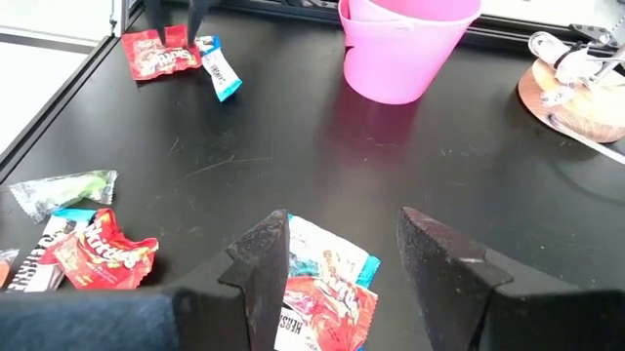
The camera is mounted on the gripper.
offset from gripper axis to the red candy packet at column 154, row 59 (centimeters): left by 20.3, then up by 5.1
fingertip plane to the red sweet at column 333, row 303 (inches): 2.9
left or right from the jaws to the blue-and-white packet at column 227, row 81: left
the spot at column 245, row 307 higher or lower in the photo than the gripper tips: lower
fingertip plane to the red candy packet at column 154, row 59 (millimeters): 316
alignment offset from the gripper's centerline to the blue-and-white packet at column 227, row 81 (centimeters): left by 10.8, then up by 2.7
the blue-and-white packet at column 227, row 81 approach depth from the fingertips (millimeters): 285
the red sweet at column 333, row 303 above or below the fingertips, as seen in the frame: below
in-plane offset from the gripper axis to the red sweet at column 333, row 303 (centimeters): right by 0.5, then down by 10.2
